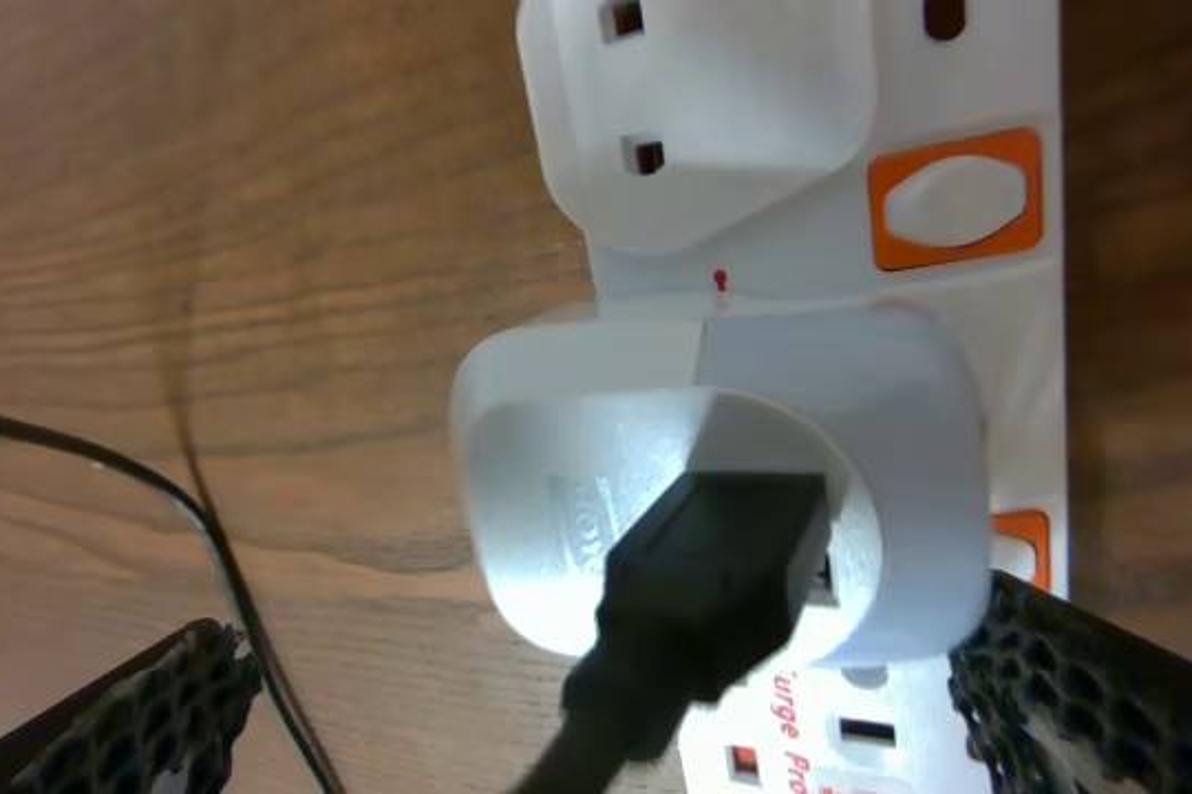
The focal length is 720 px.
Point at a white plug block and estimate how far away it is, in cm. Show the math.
Pixel: (700, 98)
Endpoints: (535, 126), (870, 126)
Size in pixels = 870 - 535 = 335 px
True size ~ 4.7 cm
Distance from the camera = focal length * true size / size in pixels = 720 * 4.7 / 335 = 10.1 cm
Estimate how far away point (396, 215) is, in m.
0.16
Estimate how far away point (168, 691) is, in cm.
7.6
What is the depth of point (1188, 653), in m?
0.12
